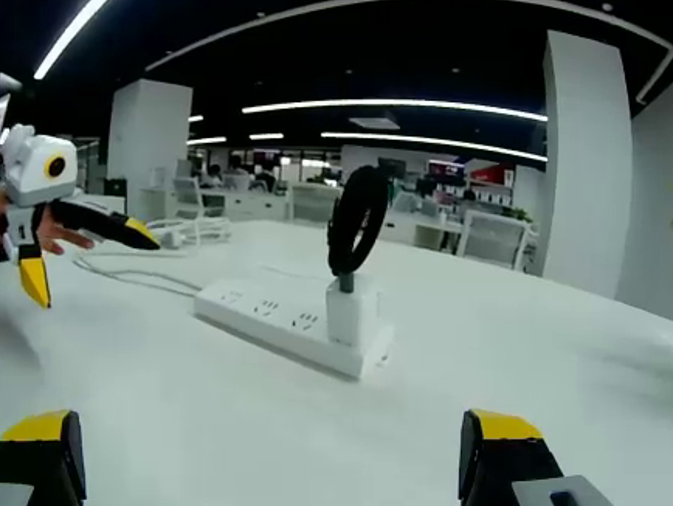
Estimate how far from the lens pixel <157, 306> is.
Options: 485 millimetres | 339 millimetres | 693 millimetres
339 millimetres
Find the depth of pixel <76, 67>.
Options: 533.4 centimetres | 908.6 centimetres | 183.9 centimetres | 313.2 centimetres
313.2 centimetres
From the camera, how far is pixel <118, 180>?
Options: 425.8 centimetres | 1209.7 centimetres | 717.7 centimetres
425.8 centimetres
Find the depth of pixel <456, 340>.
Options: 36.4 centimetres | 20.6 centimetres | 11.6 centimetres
36.4 centimetres
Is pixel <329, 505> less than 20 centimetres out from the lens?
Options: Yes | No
Yes
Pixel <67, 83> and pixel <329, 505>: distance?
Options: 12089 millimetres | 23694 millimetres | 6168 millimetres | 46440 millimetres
6168 millimetres
